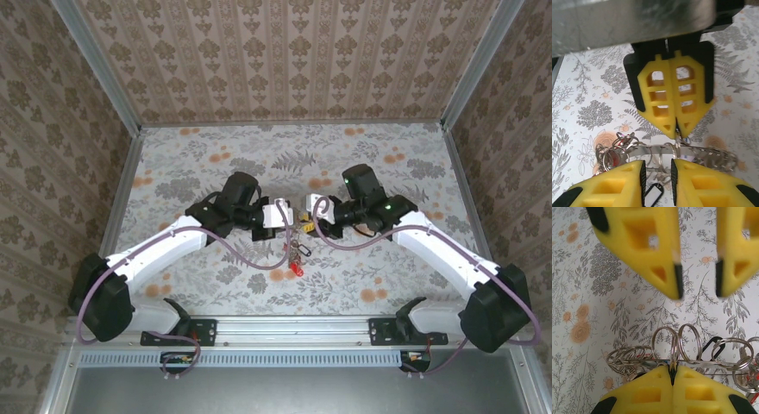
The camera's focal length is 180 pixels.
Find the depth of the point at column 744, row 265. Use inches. 2.3
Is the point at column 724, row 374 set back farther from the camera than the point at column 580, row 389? No.
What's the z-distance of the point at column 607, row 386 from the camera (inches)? 11.3
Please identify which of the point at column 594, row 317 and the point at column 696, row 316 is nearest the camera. point at column 696, row 316
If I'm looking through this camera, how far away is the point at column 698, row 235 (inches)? 13.3
